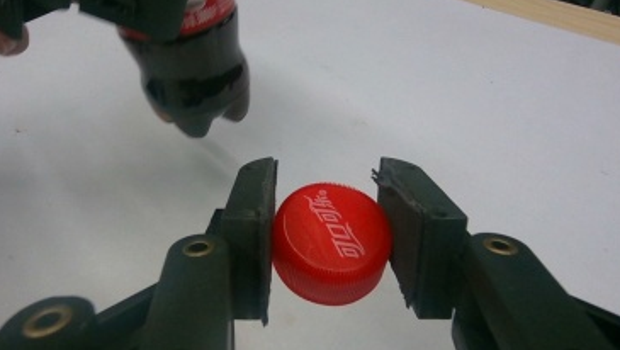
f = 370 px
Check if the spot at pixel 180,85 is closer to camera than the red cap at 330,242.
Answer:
no
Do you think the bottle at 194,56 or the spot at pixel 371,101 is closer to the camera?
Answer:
the bottle at 194,56
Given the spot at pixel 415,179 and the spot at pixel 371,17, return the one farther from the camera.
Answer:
the spot at pixel 371,17
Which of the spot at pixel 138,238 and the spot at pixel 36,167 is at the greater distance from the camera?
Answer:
the spot at pixel 36,167
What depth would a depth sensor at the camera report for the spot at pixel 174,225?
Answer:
24.0 centimeters
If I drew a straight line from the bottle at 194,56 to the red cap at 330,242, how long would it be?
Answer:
13.8 centimeters
